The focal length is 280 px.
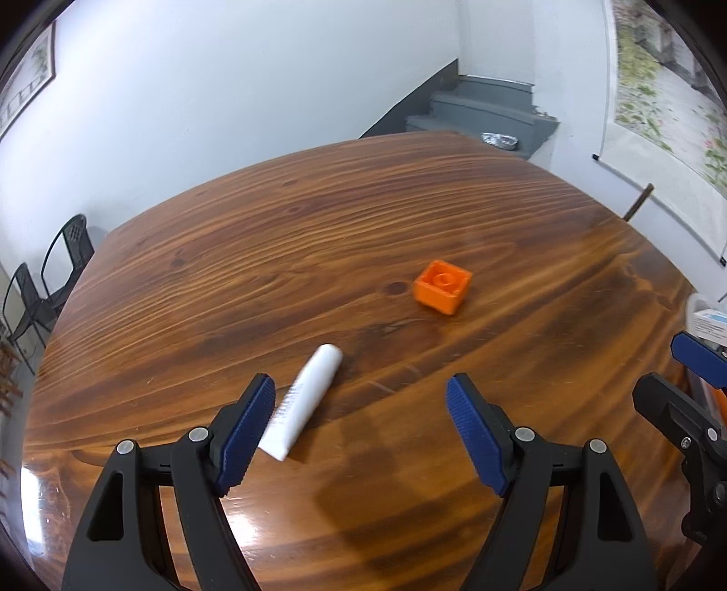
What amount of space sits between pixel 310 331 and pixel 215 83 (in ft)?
5.65

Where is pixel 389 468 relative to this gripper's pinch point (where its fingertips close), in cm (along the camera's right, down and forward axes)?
(1.7, 5.4, 0.0)

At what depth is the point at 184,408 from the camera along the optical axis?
16.4 cm

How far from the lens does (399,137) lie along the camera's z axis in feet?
1.89

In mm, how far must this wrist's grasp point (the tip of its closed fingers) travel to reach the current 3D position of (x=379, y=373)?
46

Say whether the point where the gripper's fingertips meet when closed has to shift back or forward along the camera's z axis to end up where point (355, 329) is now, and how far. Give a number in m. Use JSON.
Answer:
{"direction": "forward", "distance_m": 0.070}

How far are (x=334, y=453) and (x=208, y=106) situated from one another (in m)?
1.80

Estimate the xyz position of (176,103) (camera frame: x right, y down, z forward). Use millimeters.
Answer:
(-1056, -1162, 1039)

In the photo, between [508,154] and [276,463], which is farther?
[508,154]

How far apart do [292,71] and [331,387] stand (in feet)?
5.77

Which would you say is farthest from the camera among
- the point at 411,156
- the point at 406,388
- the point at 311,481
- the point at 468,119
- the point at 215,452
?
the point at 468,119

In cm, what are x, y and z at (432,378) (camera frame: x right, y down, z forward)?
(4.7, 4.7, 16.6)

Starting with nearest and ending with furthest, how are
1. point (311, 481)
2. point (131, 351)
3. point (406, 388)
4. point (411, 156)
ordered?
point (311, 481)
point (406, 388)
point (131, 351)
point (411, 156)

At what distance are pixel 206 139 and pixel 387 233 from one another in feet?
5.38

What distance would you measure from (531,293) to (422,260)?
102 millimetres

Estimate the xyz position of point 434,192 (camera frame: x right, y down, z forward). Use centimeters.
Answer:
(10.3, -15.0, 34.3)

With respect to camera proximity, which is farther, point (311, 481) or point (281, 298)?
point (281, 298)

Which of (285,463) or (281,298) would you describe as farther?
(281,298)

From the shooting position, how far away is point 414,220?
0.968 feet

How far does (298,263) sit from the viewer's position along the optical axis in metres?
0.26

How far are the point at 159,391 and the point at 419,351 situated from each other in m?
0.20

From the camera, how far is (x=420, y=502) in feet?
0.38

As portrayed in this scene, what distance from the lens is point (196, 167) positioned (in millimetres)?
1362

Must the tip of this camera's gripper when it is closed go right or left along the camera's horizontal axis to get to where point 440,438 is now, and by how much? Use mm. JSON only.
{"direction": "right", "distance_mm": 46}

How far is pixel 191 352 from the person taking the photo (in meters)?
0.20

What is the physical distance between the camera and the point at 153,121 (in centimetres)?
104.0

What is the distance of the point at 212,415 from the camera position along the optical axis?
16.0 centimetres
